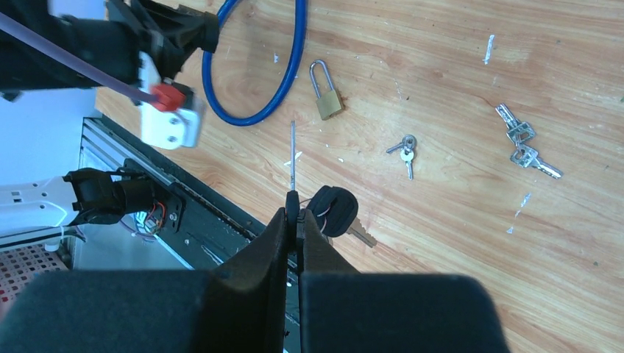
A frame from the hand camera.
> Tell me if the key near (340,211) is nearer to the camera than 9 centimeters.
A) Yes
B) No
B
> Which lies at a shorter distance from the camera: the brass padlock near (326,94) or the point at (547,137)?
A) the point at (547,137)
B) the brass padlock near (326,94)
A
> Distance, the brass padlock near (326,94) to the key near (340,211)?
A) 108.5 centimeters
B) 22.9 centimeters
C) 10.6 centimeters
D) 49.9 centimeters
B
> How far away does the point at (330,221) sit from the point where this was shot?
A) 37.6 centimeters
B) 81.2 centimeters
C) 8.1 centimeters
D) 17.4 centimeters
D
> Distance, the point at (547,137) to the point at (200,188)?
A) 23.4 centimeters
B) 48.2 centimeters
B
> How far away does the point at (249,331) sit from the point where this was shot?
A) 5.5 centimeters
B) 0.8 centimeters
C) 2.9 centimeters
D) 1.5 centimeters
A
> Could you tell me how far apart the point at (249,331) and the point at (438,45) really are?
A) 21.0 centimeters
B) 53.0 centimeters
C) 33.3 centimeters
C
